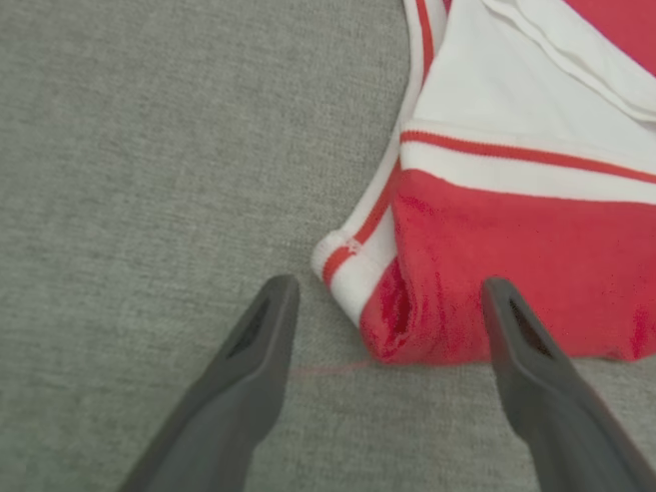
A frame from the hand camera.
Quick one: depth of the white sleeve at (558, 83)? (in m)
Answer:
0.160m
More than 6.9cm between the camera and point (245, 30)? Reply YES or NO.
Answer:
YES
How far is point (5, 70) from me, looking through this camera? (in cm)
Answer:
14.0cm
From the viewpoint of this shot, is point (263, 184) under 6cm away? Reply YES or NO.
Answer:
NO
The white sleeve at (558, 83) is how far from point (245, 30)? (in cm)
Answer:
10.5cm
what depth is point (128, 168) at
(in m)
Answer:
0.132m
